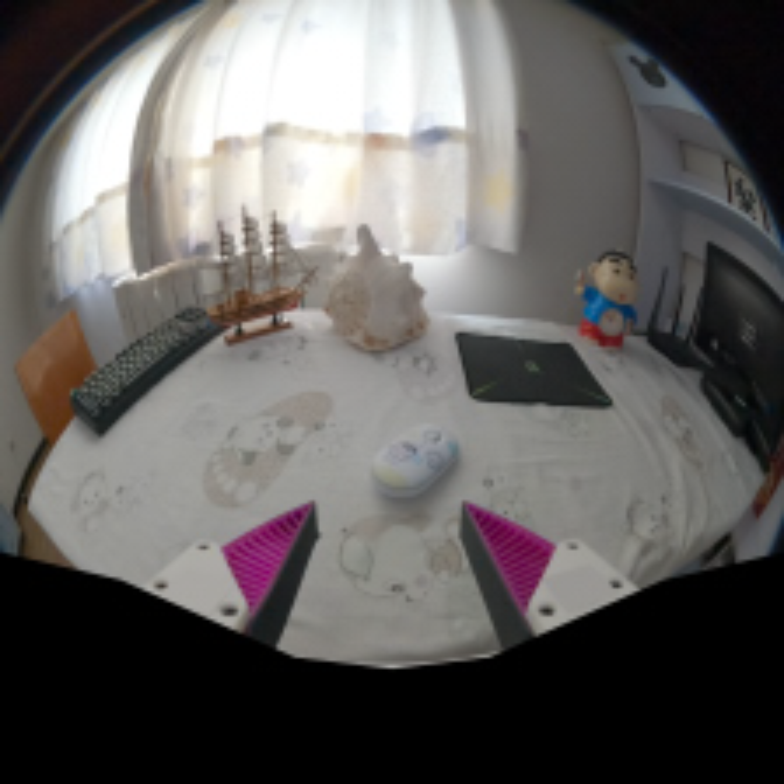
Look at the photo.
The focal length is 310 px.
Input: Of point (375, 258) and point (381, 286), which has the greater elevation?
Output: Point (375, 258)
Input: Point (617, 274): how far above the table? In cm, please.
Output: 17.7 centimetres
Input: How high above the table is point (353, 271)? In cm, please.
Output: 11.1 centimetres
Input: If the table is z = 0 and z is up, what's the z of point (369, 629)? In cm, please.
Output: 0.0 centimetres
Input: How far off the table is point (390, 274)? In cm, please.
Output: 11.7 centimetres
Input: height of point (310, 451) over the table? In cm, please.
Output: 0.0 centimetres
